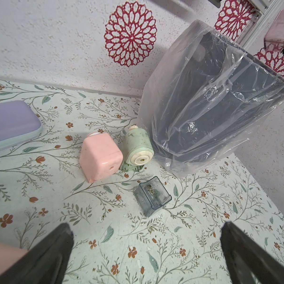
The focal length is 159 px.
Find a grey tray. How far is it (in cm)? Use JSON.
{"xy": [152, 196], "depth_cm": 34.8}
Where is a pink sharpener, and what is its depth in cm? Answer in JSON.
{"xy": [100, 156], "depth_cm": 26.9}
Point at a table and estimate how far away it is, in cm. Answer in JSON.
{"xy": [180, 246], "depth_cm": 30.9}
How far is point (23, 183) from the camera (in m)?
0.27
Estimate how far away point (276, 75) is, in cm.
24.9
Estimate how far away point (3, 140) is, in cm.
26.5
